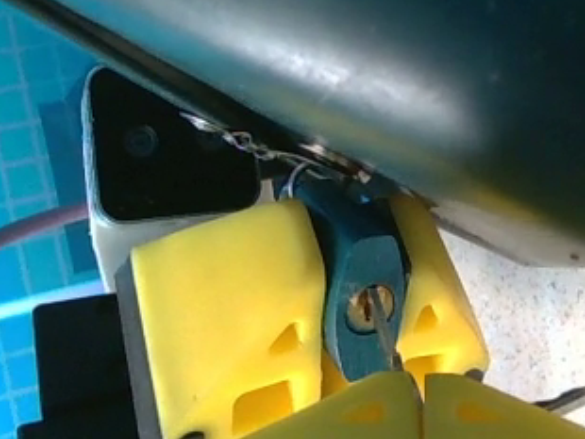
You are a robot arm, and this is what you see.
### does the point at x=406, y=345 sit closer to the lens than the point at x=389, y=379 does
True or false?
false

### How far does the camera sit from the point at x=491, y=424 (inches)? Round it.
3 inches

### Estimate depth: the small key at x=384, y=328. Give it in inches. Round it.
5 inches

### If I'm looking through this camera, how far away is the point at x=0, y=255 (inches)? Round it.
31 inches

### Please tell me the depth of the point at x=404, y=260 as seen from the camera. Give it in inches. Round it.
5 inches

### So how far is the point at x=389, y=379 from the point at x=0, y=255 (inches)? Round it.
29 inches

